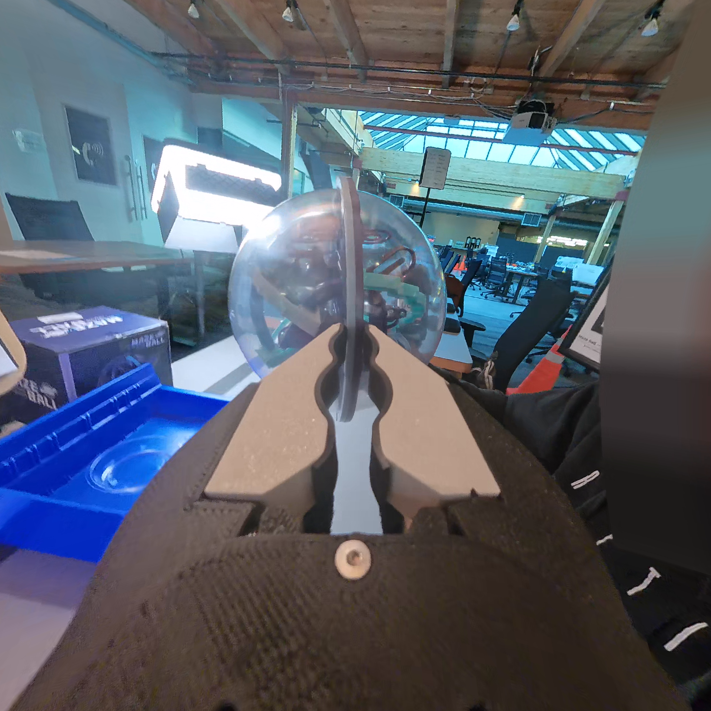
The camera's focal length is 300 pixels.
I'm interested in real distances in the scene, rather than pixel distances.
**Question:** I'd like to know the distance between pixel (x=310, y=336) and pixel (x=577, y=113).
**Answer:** 603 centimeters

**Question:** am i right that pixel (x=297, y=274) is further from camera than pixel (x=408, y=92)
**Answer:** nope

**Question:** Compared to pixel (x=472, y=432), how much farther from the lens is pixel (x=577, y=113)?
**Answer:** 404 centimeters

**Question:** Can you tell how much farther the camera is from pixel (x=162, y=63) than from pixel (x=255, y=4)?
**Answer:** 73 centimeters

